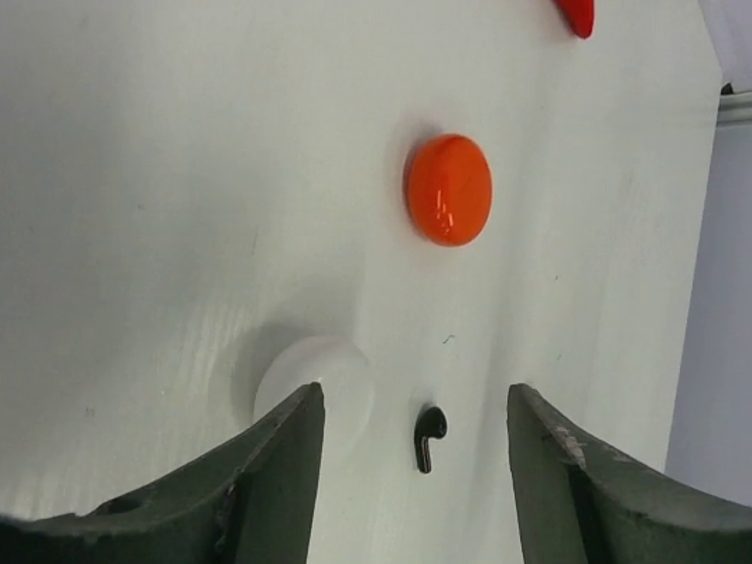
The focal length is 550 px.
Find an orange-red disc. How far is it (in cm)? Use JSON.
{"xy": [450, 178], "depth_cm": 23.0}
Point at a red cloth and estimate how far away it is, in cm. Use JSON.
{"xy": [573, 12], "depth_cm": 32.1}
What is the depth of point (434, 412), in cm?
26.3
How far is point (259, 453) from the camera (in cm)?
9.7
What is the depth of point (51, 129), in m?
0.132
